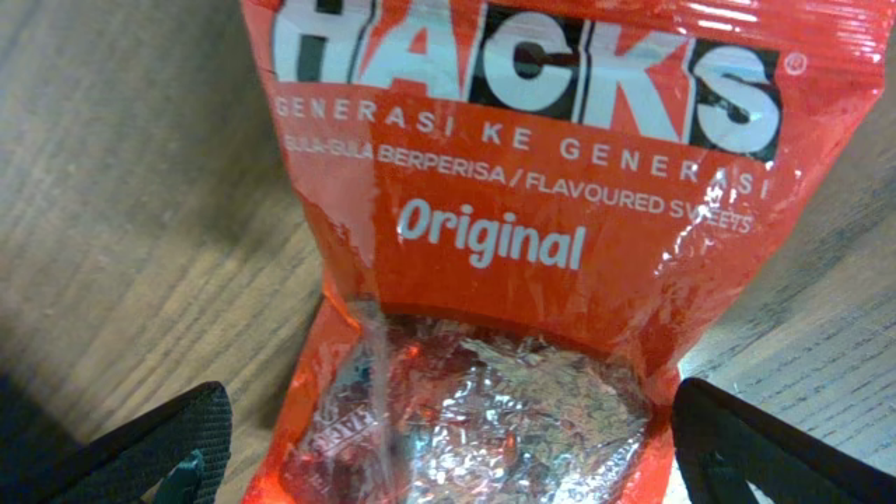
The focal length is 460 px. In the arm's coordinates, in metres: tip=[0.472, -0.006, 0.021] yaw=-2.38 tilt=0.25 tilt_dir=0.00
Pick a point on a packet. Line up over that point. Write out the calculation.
Packet: pixel (562, 156)
Going straight down, the gripper lands at: (442, 416)
Gap right in the picture ≈ 0.020 m
Gap up in the picture ≈ 0.054 m
Picture right, in the arm's axes = (cos(yaw), sin(yaw)) = (cos(-2.38), sin(-2.38)) = (-0.724, -0.690)
Picture up, in the arm's axes = (-sin(yaw), cos(yaw)) = (0.690, -0.724)
Move = gap right * picture right + gap up * picture up = 0.020 * (-0.724, -0.690) + 0.054 * (0.690, -0.724) = (0.023, -0.053) m
New position = tip + move = (0.472, -0.006) + (0.023, -0.053) = (0.495, -0.059) m
Length of the move = sqrt(0.023^2 + (-0.053)^2) = 0.058 m
Lined up before the move (within 0.02 m)? 0.058 >= 0.02, so no
